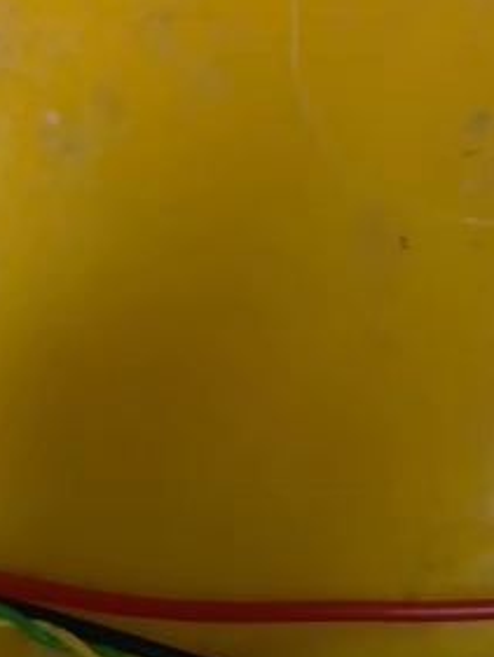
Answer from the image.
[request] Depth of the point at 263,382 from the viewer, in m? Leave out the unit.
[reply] 0.08
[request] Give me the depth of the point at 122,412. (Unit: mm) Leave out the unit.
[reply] 80
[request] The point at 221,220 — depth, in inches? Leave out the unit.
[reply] 3
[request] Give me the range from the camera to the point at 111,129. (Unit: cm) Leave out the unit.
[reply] 7
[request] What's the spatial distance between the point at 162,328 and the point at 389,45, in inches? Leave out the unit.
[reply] 1
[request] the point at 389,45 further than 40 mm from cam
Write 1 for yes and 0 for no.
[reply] 1
